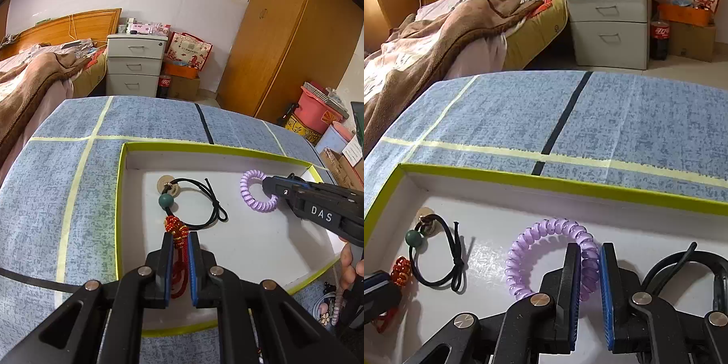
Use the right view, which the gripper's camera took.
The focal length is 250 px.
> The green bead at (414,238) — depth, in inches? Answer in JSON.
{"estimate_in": 6.3}
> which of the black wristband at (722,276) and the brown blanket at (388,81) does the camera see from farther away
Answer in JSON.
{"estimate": "brown blanket"}
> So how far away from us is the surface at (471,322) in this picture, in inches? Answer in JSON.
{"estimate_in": 2.7}
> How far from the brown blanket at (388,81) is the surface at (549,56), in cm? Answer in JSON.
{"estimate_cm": 98.9}
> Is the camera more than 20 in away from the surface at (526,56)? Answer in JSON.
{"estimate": true}
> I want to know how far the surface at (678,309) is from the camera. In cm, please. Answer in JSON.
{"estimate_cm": 9.9}
